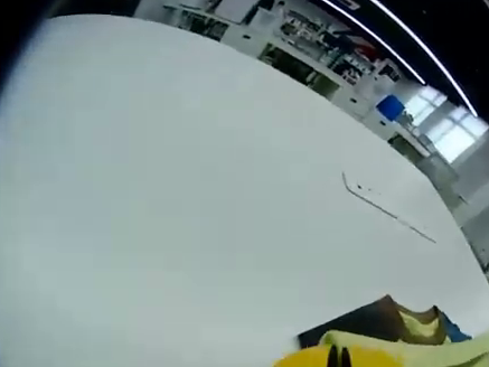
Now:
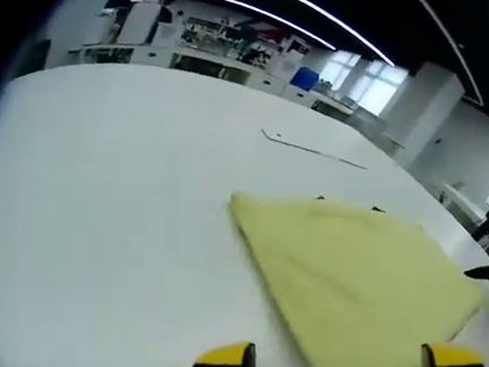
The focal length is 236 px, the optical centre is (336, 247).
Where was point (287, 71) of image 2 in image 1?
[375, 94]
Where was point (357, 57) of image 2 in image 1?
[443, 98]
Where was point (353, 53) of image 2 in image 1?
[440, 92]
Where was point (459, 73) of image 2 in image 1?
out of view
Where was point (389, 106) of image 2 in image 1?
[464, 157]
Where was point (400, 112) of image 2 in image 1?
[472, 166]
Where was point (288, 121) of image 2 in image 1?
[369, 163]
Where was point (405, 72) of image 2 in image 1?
[486, 126]
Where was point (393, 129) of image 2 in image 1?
[462, 182]
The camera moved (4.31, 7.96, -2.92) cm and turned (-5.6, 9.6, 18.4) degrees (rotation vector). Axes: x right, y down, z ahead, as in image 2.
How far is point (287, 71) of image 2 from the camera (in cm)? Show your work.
Same point in image 1: (375, 94)
Lens distortion: too large to triangulate
Depth ≈ 193.8 cm
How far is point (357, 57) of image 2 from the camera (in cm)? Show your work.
Same point in image 1: (443, 98)
Lens distortion: too large to triangulate
Depth ≈ 492.7 cm
